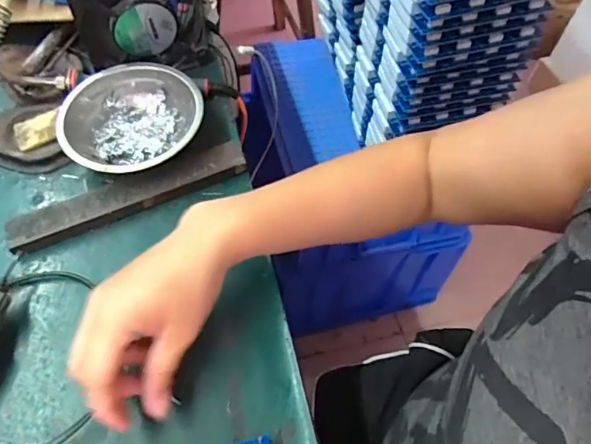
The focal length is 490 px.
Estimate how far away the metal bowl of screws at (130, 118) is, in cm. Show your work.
Edge pixels: (56, 119), (203, 118)
Physical size ≈ 13.7 cm
Size in the image = sqrt((203 - 56)^2 + (119 - 118)^2) = 147 px
Distance = focal length * physical size / size in the image = 490 * 13.7 / 147 = 45.7 cm
